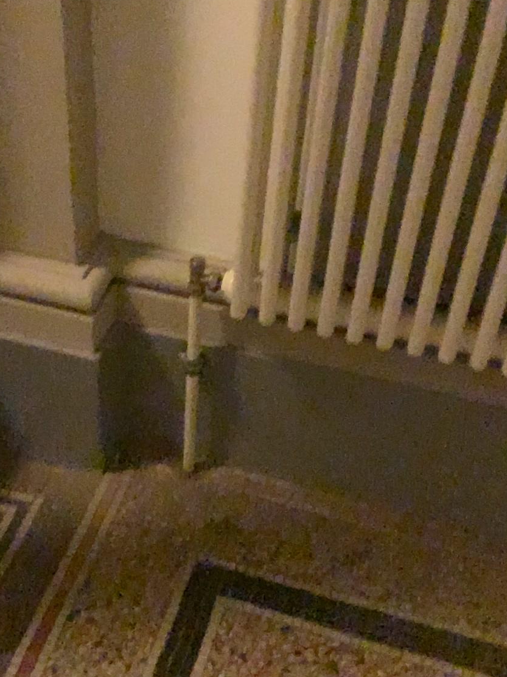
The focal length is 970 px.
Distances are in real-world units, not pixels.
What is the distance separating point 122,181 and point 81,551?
2.10 feet

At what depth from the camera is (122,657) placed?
5.01 feet

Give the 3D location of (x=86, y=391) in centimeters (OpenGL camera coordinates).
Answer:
(-28, -9, -164)

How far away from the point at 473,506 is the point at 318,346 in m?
0.43

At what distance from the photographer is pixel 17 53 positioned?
53.0 inches

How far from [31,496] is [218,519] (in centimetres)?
34

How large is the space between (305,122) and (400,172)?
0.55 ft

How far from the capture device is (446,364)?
1493 millimetres

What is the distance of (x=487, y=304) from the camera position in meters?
1.40

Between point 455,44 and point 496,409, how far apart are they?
64 cm

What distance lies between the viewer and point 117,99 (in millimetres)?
1461

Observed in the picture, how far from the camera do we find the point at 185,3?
1340 millimetres

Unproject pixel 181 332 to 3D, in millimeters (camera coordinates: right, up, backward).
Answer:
(-123, 10, -1651)

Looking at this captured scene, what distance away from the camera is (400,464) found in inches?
67.3

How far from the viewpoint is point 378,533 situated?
1.76 meters

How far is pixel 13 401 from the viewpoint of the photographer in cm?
171

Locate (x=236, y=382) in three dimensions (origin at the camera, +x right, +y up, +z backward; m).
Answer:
(-0.03, -0.08, -1.69)
